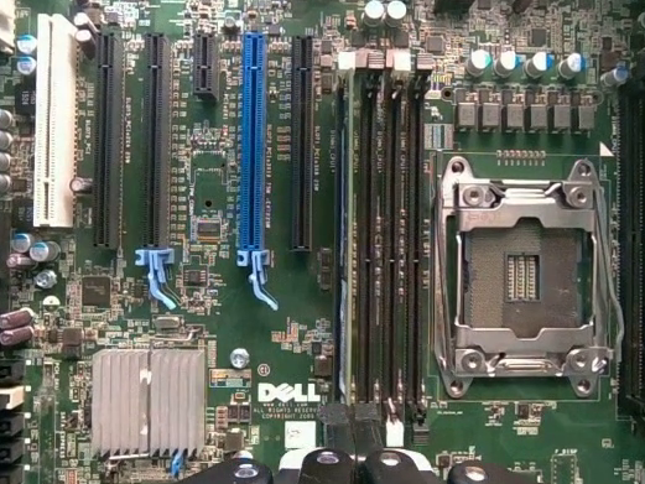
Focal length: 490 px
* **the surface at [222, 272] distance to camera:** 21.1 cm
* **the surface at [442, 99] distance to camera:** 21.2 cm
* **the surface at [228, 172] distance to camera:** 21.1 cm
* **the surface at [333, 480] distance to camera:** 9.0 cm
